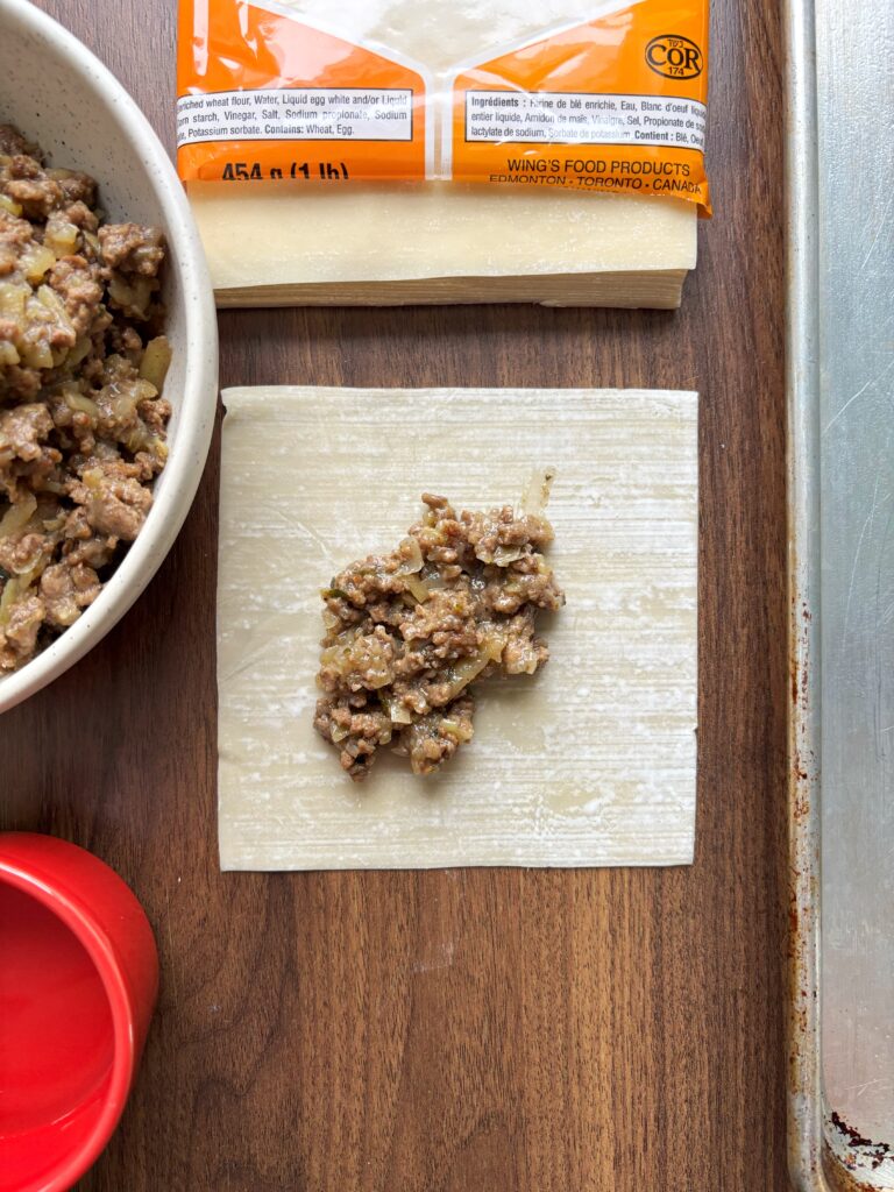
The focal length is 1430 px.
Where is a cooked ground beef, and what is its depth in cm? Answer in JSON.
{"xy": [431, 632], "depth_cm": 26.3}
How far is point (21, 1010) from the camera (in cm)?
26.0
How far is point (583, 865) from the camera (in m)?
0.27
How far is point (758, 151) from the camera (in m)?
0.28
